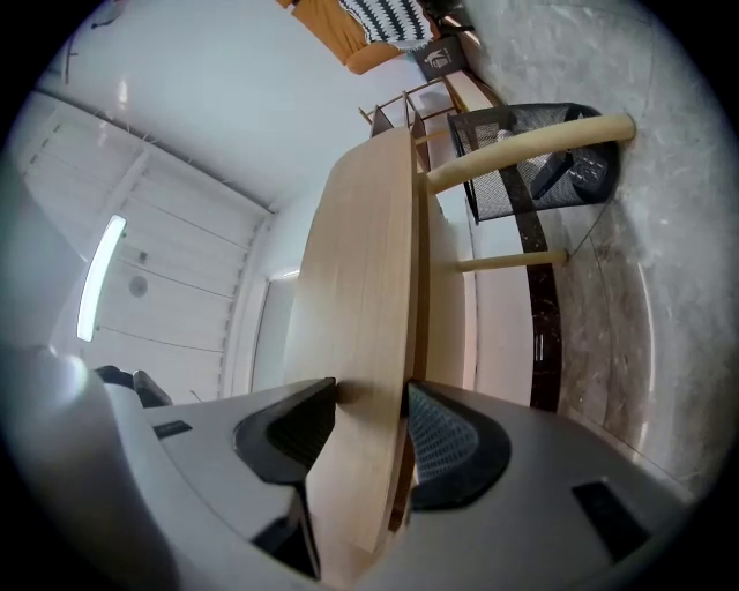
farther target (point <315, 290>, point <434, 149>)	point <434, 149>
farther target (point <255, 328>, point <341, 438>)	point <255, 328>
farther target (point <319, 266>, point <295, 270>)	point <295, 270>
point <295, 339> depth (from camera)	0.13 meters
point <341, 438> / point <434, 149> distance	1.37 meters
